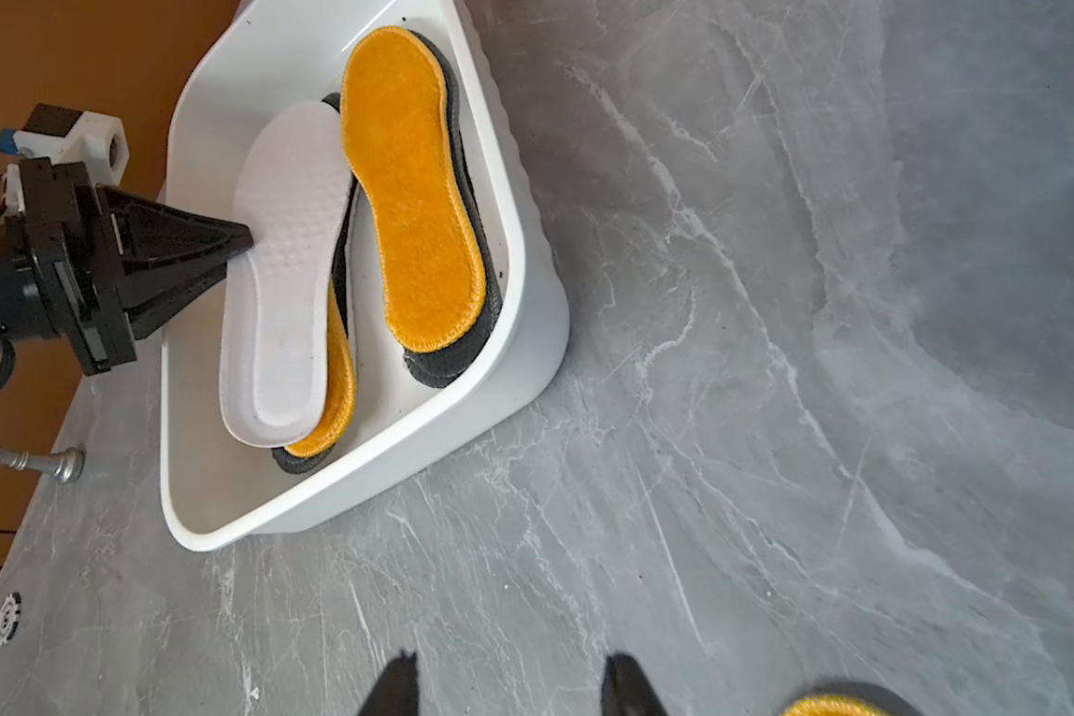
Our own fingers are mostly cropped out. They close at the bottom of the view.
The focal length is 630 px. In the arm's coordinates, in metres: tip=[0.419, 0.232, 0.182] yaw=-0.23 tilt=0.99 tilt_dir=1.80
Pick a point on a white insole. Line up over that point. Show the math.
White insole: at (292, 249)
Going straight down, the gripper lands at: (775, 647)
Error right in the image ≈ -0.247 m
Error up in the image ≈ 0.202 m
Image right, in the arm's axes = (cos(yaw), sin(yaw)) = (cos(-0.23), sin(-0.23)) = (0.974, -0.228)
Image up, in the arm's axes = (-sin(yaw), cos(yaw)) = (0.228, 0.974)
Move = error right × image right + error up × image up = -0.247 × (0.974, -0.228) + 0.202 × (0.228, 0.974) = (-0.195, 0.253) m
New position = tip + move = (0.419, 0.232) + (-0.195, 0.253) = (0.224, 0.485) m
Length of the move = √((-0.195)² + 0.253²) = 0.319 m
Lined up to begin with (within 0.02 m)? 0.319 ≥ 0.02, so no
